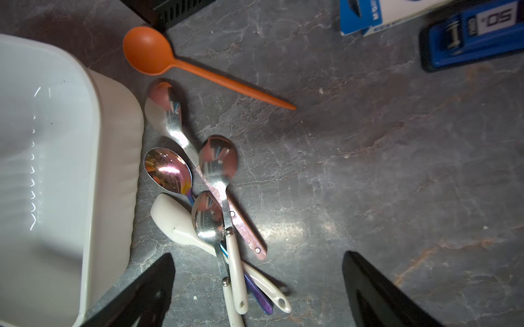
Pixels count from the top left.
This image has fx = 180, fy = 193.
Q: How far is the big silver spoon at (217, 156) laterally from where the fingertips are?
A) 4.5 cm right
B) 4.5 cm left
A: B
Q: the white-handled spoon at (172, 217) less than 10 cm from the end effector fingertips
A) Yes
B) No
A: B
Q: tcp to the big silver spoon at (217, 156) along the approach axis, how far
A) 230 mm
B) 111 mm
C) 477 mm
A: B
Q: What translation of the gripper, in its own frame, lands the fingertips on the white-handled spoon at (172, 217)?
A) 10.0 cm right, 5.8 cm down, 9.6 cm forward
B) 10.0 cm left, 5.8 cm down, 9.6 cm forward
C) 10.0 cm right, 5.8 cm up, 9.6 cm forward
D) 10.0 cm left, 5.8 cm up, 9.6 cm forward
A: B
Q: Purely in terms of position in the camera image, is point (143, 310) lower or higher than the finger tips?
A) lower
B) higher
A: A
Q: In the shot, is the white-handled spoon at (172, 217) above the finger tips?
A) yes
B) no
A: A
